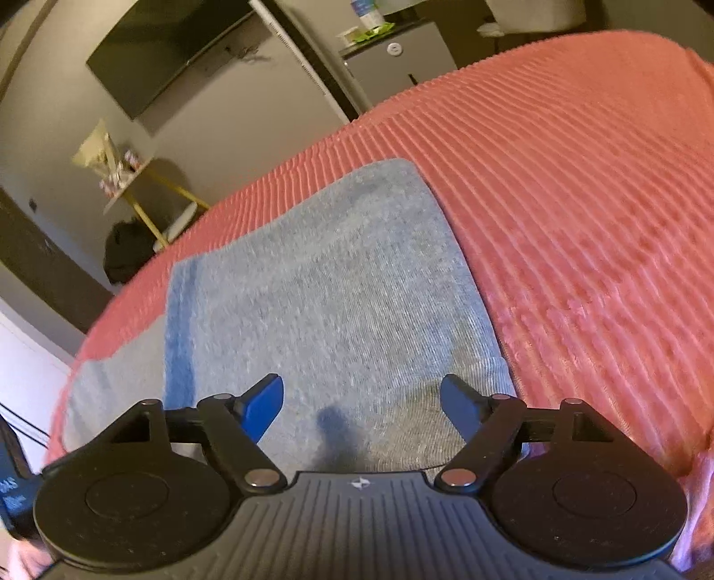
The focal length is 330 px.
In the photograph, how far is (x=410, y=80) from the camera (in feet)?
3.66

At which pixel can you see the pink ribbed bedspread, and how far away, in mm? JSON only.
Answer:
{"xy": [580, 179], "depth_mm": 197}

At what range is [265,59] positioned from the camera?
1328mm

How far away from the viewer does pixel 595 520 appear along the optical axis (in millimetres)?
38

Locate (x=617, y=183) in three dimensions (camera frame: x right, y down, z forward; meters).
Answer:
(0.184, -0.087, 0.178)

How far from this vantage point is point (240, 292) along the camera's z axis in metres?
0.29

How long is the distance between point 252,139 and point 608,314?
191.3cm

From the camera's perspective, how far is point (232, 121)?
5.072ft

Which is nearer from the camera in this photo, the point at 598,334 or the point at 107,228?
the point at 598,334

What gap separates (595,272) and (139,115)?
217.5cm

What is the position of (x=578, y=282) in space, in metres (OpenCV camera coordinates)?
(0.116, -0.012, 0.152)

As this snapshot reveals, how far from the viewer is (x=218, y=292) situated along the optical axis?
30.1 centimetres

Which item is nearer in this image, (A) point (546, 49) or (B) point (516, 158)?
(B) point (516, 158)

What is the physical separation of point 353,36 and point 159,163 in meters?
1.33

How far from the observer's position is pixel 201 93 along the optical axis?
55.06 inches

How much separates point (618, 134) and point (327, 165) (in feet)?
1.15

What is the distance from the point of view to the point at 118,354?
1.460 feet

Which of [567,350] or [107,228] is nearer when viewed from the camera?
[567,350]
